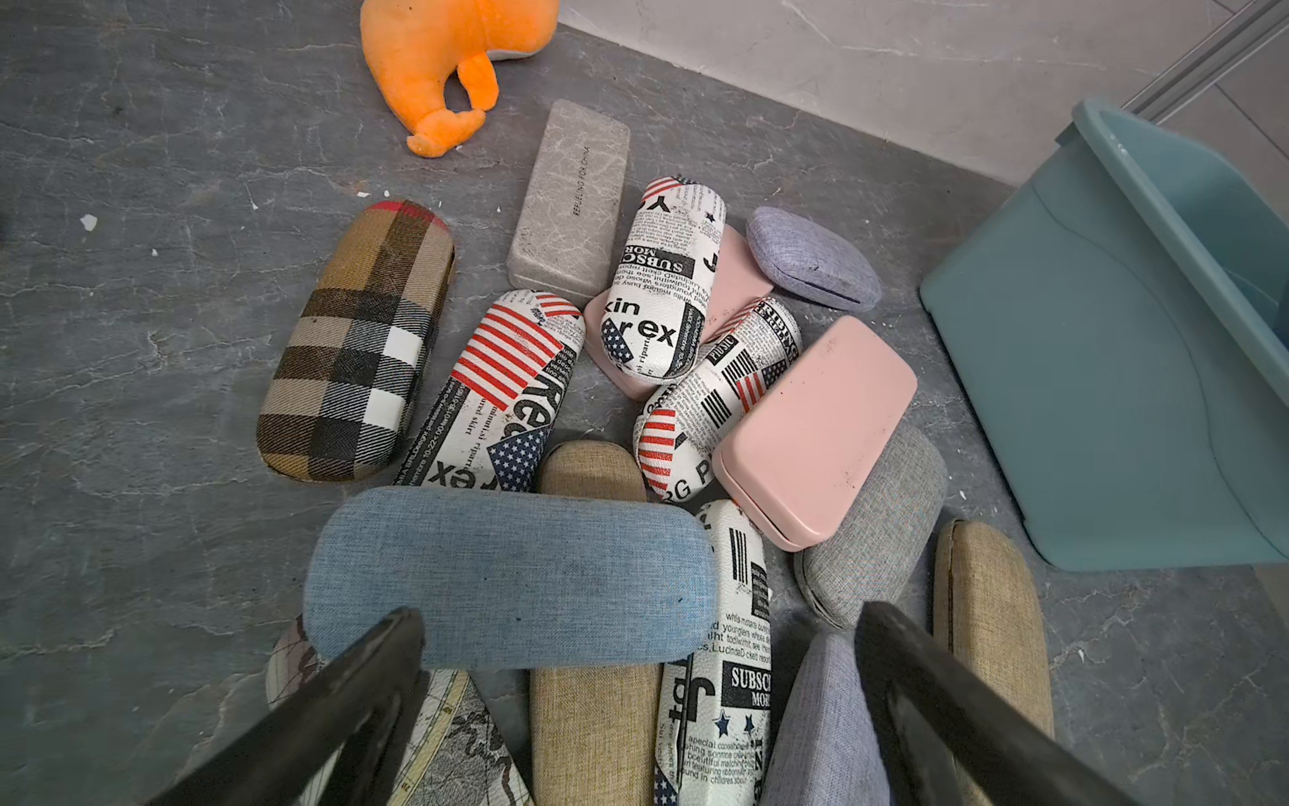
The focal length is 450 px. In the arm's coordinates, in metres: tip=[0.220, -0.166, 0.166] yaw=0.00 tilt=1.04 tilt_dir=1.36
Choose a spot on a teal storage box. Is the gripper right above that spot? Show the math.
Teal storage box: at (1103, 306)
Spot straight below the gripper: (563, 653)
Offset right in the image ≈ 0.335 m
Offset up in the image ≈ 0.190 m
Image right, in the arm's axes = (cos(yaw), sin(yaw)) = (cos(0.00), sin(0.00)) = (1.000, 0.000)
Image up, in the arm's axes = (-sin(yaw), cos(yaw)) = (0.000, 1.000)
Move = offset right × image right + offset up × image up = 0.335 × (1.000, 0.000) + 0.190 × (0.000, 1.000) = (0.335, 0.190) m
Goal = tip + move = (0.220, -0.166) + (0.335, 0.190) = (0.555, 0.024) m
Distance to move = √(0.335² + 0.190²) = 0.385 m
Lined up (within 0.02 m)? 0.385 ≥ 0.02, so no
